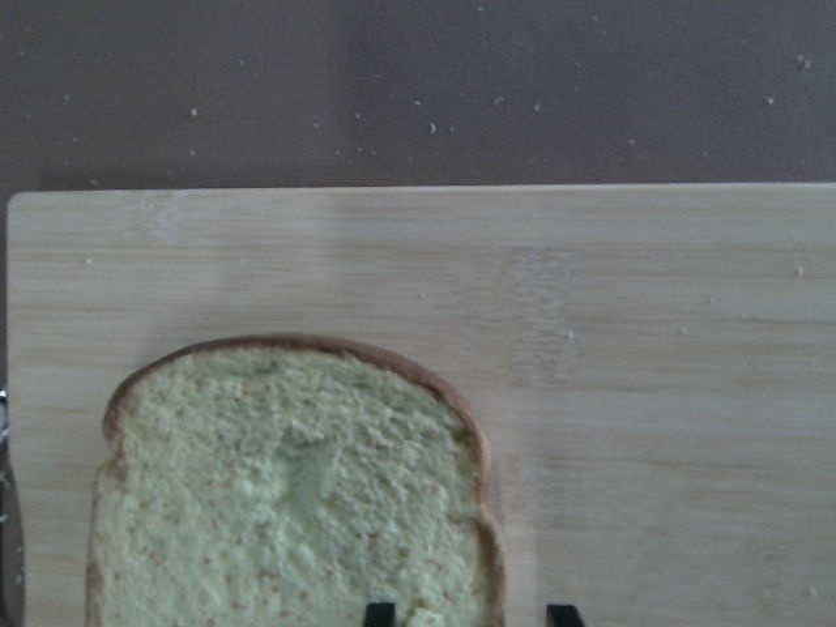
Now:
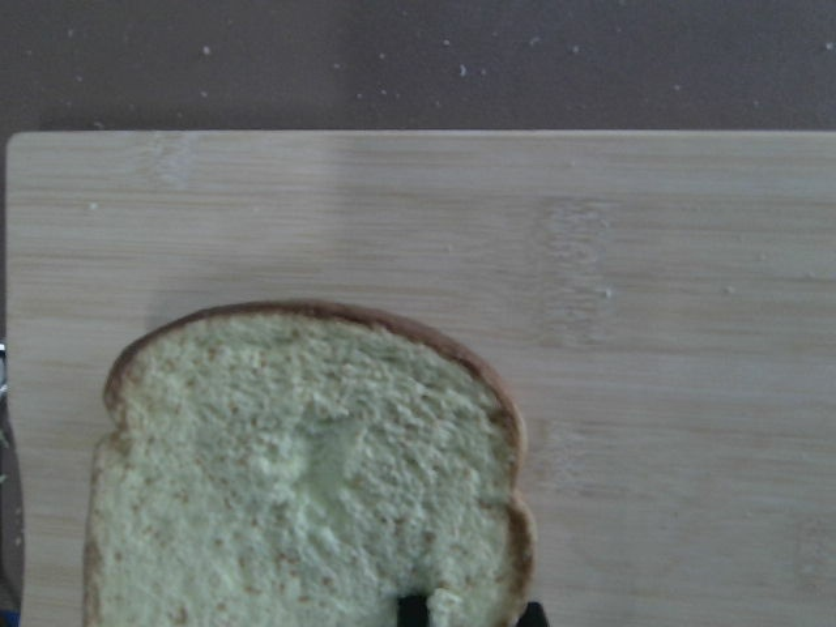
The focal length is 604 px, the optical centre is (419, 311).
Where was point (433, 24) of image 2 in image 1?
[404, 86]
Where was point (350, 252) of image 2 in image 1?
[330, 301]
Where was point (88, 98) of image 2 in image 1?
[84, 158]
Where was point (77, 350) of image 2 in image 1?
[75, 396]
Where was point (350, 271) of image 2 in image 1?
[330, 318]
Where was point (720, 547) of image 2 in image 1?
[683, 574]
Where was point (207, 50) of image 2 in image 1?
[195, 112]
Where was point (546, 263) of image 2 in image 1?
[512, 308]
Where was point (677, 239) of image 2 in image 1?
[633, 284]
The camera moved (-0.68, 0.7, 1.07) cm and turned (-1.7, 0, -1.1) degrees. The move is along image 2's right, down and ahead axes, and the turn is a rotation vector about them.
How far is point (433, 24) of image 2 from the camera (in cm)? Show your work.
Same point in image 1: (404, 86)
Lens distortion: small
Corrected for the turn = (404, 86) rotated by (1.7, 0, 1.1) degrees = (408, 65)
Disparity in y = 65 - 24 = 41 px
Pixels from centre = 65 - 311 = -246 px
Depth = (focal length * move down - pixels from centre * move ahead) / disparity = (604 * 0.7 - (-246) * 1.07) / 41 = (422.8 - (-263.22)) / 41 = 686.02 / 41 = 16.7 cm
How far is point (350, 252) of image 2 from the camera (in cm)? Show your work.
Same point in image 1: (330, 301)
Lens distortion: small
Corrected for the turn = (330, 301) rotated by (1.7, 0, 1.1) degrees = (330, 281)
Disparity in y = 281 - 252 = 29 px
Pixels from centre = 281 - 311 = -30 px
Depth = (focal length * move down - pixels from centre * move ahead) / disparity = (604 * 0.7 - (-30) * 1.07) / 29 = (422.8 - (-32.1)) / 29 = 454.9 / 29 = 15.7 cm
